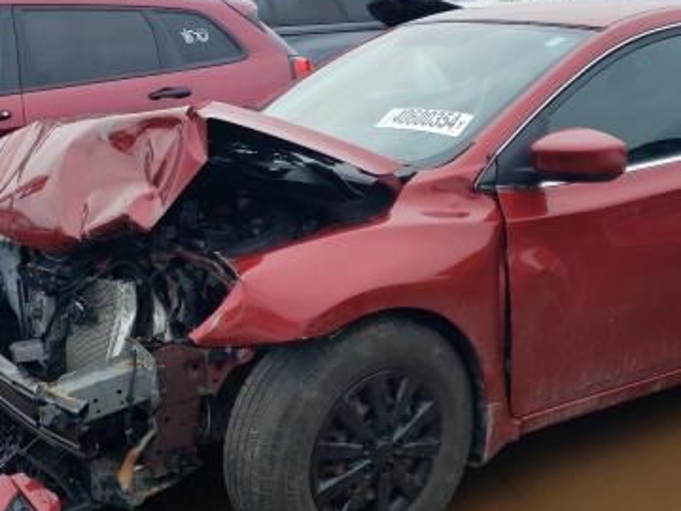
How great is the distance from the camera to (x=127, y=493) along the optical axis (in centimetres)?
294

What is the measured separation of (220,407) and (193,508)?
2.41ft

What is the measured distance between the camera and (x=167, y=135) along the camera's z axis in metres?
3.17

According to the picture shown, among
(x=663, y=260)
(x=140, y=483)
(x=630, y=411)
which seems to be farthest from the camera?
(x=630, y=411)

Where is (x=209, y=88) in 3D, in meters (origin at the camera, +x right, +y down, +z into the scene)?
(-0.81, -1.03, 6.51)

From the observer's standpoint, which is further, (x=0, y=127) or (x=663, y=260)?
(x=0, y=127)

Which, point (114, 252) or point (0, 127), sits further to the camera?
point (0, 127)

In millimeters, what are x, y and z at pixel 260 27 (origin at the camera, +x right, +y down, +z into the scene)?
(-521, -1499, 6912)

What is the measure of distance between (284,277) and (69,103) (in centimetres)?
362

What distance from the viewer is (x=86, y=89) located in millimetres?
6142

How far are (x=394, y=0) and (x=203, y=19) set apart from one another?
1325 mm

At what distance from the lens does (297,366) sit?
287 cm

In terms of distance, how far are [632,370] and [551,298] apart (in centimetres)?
53

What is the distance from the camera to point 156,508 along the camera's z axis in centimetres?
363

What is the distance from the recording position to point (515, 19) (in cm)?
390

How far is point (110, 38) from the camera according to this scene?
6390 mm

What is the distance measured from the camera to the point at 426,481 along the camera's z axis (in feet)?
10.3

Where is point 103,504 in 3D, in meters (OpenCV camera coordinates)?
(-0.69, 0.73, 3.03)

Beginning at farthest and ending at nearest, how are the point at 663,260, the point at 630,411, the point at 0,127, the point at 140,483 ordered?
the point at 0,127 → the point at 630,411 → the point at 663,260 → the point at 140,483

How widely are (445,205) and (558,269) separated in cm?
45

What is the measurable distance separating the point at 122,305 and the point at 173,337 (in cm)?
21

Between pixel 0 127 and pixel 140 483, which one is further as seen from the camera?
pixel 0 127

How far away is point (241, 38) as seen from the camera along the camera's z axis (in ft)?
22.2
